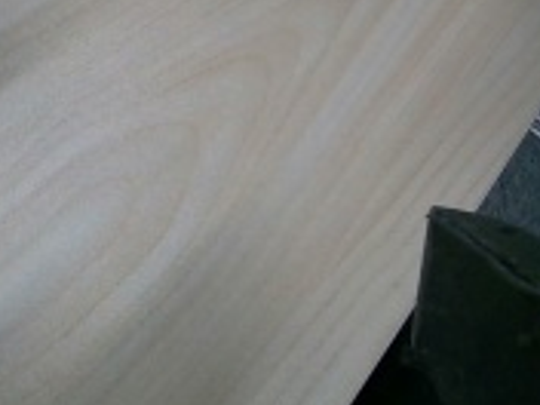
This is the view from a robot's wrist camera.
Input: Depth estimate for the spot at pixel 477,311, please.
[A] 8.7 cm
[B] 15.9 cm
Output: [A] 8.7 cm
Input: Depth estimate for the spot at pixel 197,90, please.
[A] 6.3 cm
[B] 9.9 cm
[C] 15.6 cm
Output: [C] 15.6 cm
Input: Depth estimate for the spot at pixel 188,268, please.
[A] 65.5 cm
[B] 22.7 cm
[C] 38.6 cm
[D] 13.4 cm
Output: [D] 13.4 cm
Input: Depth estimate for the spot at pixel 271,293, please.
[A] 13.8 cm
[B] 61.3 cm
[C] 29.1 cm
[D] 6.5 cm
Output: [A] 13.8 cm
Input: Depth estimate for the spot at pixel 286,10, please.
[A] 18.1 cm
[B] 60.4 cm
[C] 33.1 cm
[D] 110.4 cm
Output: [A] 18.1 cm
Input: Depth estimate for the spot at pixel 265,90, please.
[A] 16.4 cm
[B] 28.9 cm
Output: [A] 16.4 cm
